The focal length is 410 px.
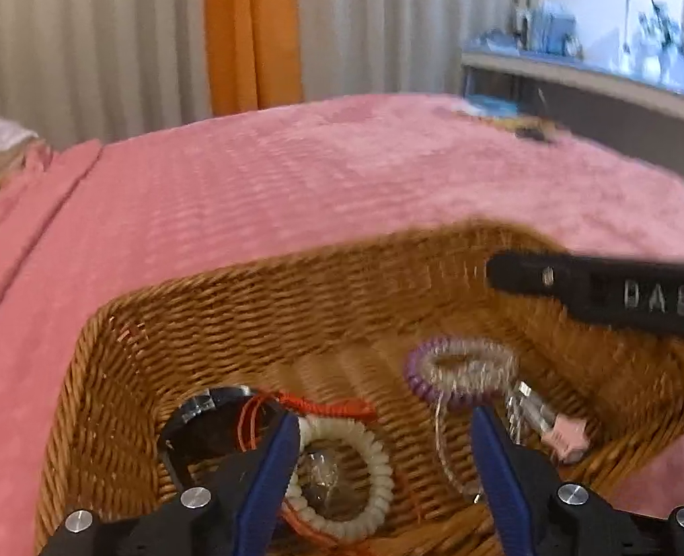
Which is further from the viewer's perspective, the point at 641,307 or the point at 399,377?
the point at 399,377

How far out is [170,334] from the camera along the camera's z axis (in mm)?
230

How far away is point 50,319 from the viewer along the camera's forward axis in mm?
312

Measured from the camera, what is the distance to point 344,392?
220mm

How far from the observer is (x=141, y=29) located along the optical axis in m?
1.385

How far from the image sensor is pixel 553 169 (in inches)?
22.79

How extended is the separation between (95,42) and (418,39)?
153.6cm

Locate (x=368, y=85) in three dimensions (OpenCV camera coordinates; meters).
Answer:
(0.109, -0.960, 1.901)

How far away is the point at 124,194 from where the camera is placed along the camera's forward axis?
60.3 cm

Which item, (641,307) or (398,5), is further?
(398,5)

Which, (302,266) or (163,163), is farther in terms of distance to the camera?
(163,163)

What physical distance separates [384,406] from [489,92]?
2341 millimetres

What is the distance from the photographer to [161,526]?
0.064 m

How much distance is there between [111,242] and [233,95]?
1.506 m

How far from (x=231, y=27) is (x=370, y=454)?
1882 mm

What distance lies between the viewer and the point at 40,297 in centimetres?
34.7

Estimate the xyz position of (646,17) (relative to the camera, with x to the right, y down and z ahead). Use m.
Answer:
(1.329, -1.257, 1.225)
